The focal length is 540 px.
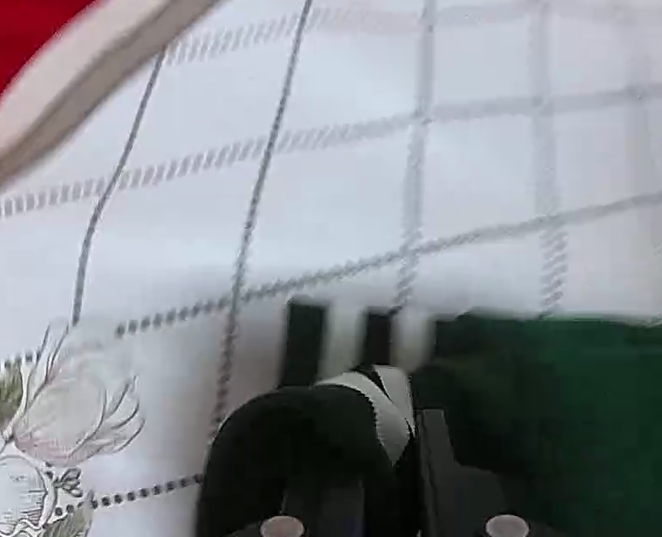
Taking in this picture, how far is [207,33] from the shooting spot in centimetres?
20.2

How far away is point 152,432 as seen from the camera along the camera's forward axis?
159mm

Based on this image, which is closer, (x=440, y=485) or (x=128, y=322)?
(x=440, y=485)

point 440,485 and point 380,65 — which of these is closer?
point 440,485

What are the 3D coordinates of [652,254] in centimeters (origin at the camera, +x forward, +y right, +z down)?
(19.5, 13.2, -0.7)

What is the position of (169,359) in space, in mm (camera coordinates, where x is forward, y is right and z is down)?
(165, -52, 29)

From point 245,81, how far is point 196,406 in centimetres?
12.0

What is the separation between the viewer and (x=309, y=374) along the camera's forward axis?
169mm

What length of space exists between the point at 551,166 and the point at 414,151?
0.188 feet

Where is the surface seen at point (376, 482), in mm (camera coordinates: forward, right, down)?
(99, 8, 42)

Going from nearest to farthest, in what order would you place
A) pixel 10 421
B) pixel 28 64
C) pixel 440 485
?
pixel 440 485
pixel 10 421
pixel 28 64

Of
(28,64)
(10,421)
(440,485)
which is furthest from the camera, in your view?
(28,64)

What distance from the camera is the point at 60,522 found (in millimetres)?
147

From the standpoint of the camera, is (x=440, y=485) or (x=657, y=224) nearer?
(x=440, y=485)

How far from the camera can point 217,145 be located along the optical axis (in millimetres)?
188

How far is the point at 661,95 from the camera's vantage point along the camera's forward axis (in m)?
0.22

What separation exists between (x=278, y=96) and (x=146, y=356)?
106 millimetres

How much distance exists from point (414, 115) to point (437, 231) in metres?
0.05

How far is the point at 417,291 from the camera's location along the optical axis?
0.18 m

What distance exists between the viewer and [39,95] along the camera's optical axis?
0.595 feet

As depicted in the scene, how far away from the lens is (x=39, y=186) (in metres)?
0.17

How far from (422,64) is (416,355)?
11.9 centimetres

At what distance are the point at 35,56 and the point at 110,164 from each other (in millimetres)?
69
